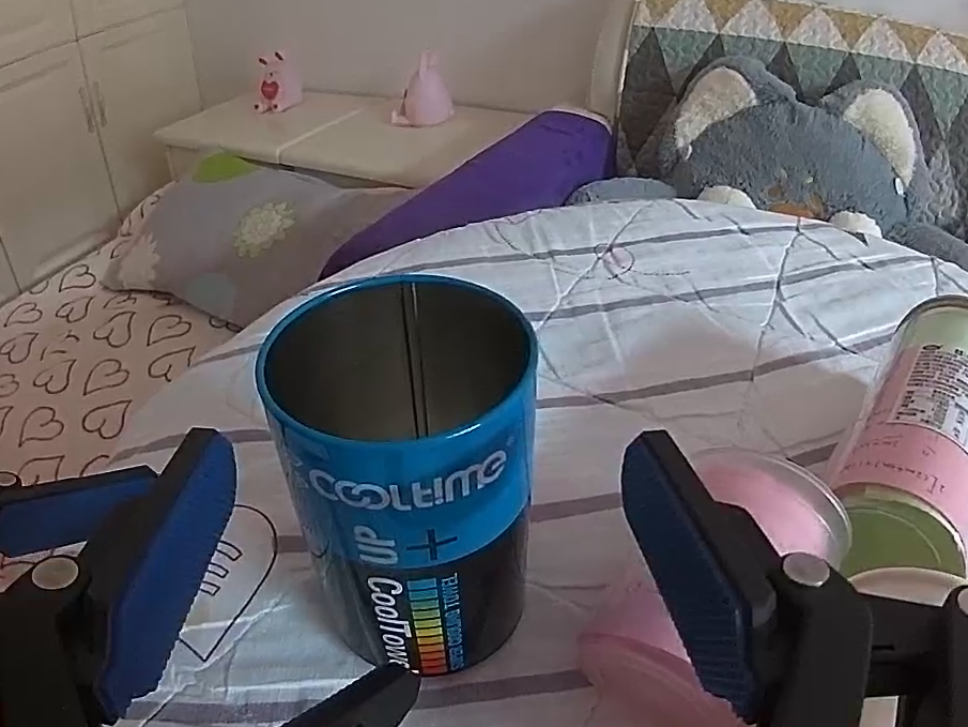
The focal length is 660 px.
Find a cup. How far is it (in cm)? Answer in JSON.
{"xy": [393, 385], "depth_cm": 18.8}
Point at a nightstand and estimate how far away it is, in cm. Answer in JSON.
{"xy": [344, 138], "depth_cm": 138.5}
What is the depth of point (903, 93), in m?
0.784
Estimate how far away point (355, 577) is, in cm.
15.3
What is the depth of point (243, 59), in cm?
183.6
